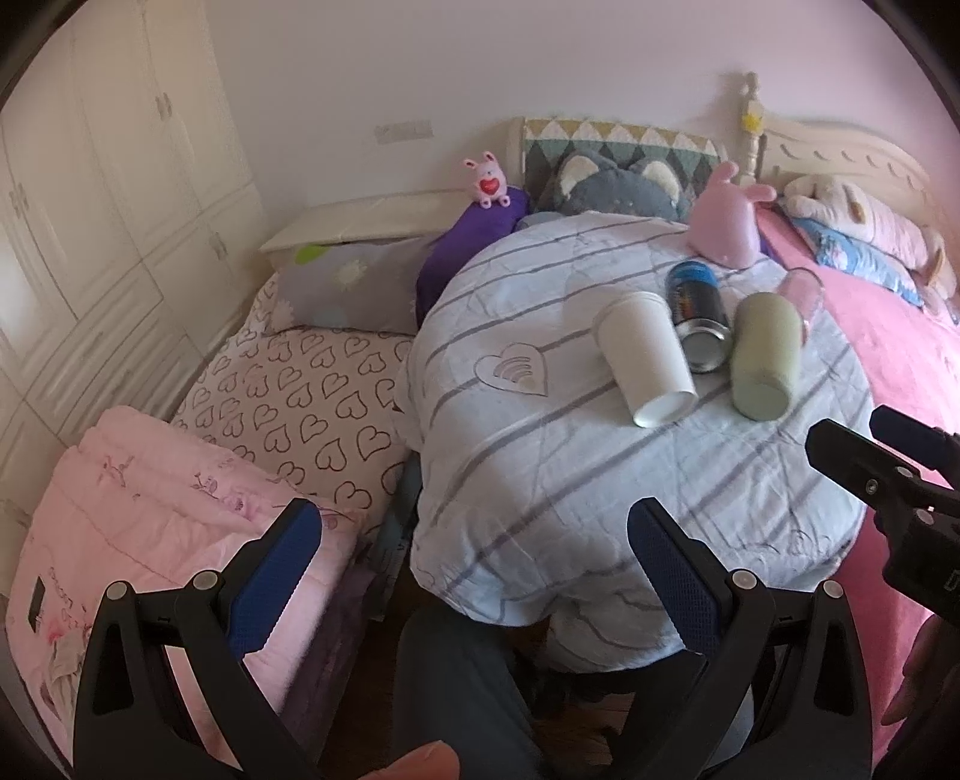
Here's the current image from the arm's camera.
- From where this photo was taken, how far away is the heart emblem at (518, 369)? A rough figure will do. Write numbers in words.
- thirty-two centimetres
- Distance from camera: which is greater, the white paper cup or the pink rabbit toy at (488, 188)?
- the pink rabbit toy
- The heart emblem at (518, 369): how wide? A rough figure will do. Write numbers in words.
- six centimetres
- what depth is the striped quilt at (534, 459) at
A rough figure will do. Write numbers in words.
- twenty-seven centimetres
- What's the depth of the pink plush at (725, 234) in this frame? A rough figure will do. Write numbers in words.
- thirty-eight centimetres
